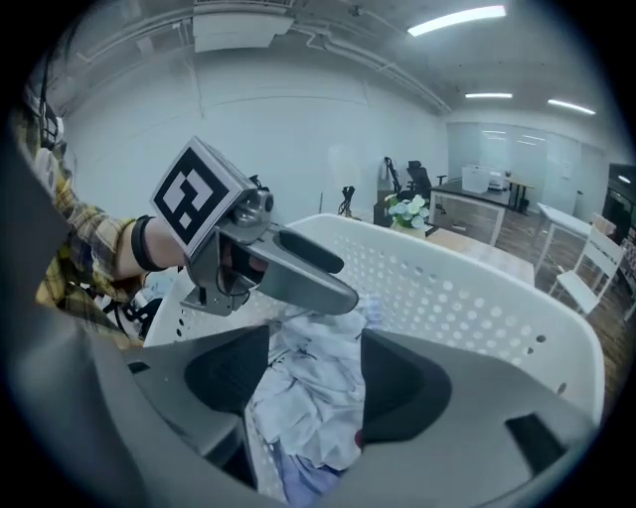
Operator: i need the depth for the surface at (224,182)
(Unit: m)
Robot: 0.10m
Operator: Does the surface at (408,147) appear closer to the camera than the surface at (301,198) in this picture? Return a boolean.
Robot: False
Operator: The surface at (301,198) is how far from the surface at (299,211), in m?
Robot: 0.18m
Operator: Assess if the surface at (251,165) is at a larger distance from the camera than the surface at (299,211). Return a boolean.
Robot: False
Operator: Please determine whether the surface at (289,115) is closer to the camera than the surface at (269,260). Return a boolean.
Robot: False
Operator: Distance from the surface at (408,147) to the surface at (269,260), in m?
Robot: 4.09m
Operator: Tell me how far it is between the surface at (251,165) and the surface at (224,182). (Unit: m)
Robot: 1.86m
